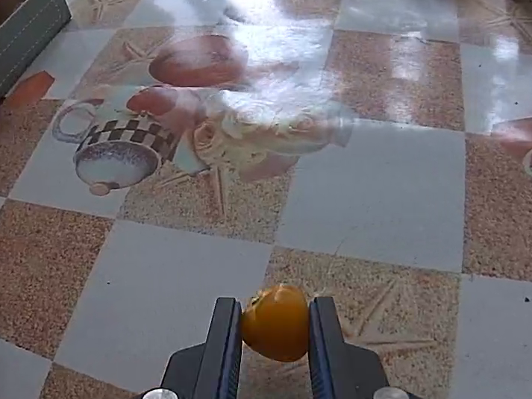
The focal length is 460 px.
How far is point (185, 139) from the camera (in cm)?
19.3
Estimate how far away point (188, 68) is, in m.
0.222
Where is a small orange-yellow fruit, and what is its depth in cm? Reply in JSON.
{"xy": [276, 321], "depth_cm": 10.8}
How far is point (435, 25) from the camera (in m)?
0.219
